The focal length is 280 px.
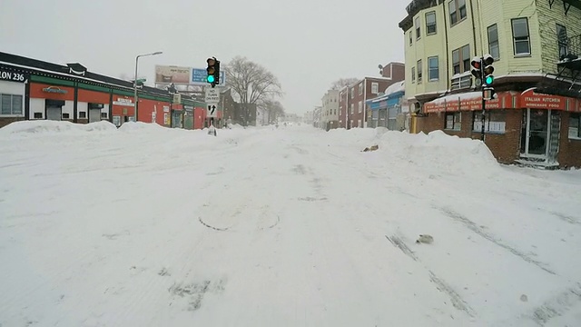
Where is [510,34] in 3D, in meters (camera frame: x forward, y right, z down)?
(14.15, 11.16, -6.56)

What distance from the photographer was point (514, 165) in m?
13.3

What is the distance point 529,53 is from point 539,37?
828mm

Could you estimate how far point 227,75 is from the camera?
7681cm

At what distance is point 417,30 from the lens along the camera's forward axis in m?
22.1

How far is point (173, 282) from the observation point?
9.45ft

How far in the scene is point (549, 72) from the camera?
13.7 m

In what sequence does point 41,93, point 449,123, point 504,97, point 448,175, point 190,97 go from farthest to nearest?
point 190,97 → point 41,93 → point 449,123 → point 504,97 → point 448,175

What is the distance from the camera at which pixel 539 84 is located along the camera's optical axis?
526 inches

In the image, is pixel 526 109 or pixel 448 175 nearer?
pixel 448 175

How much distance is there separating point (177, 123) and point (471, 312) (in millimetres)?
49505

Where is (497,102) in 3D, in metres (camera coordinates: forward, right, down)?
(13.37, 9.89, -2.94)

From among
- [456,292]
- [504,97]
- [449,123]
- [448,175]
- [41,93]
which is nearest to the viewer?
[456,292]

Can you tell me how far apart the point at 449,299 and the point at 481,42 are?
17980 millimetres

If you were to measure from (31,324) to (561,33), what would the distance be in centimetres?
2229

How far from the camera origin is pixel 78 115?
25.7 m

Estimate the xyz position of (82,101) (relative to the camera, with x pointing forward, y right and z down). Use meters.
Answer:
(26.05, -19.44, -5.80)

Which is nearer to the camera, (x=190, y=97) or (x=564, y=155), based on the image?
(x=564, y=155)

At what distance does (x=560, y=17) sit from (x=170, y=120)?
43.6 meters

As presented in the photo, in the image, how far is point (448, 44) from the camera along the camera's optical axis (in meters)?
19.0

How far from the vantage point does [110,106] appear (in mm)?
29766

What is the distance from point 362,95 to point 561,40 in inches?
1296

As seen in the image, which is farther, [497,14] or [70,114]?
[70,114]
